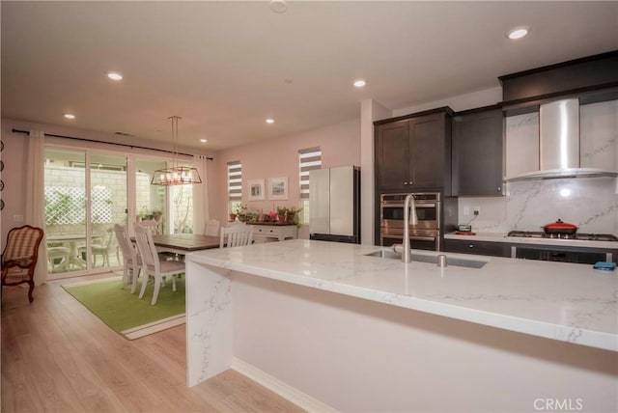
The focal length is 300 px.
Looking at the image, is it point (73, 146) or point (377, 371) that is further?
point (73, 146)

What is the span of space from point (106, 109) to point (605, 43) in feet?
18.1

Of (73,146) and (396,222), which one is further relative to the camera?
(73,146)

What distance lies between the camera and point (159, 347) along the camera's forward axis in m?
2.57

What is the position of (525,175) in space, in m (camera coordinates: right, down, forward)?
(2.22, -0.32, 3.04)

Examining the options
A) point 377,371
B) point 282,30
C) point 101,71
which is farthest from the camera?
point 101,71

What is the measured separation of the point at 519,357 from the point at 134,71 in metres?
3.68

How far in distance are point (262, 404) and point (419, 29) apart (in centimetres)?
289

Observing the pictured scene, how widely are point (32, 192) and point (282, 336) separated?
5016mm

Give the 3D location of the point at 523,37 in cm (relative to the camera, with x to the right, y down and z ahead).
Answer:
(174, -137, 240)

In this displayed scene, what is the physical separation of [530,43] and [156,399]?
154 inches

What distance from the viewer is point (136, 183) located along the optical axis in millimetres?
5836

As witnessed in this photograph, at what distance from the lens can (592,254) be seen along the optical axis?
2609 millimetres

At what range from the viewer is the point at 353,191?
4035 mm

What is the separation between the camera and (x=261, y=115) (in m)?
4.39

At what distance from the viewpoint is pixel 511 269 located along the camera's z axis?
144cm

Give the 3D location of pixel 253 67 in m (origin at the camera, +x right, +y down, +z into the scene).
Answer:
(-0.54, -1.36, 2.89)

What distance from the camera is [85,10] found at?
2047mm

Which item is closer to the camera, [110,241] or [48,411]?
[48,411]

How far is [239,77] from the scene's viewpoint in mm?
3123

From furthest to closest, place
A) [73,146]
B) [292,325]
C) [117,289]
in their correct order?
[73,146], [117,289], [292,325]

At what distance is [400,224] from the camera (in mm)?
3615

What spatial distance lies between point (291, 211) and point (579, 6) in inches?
168
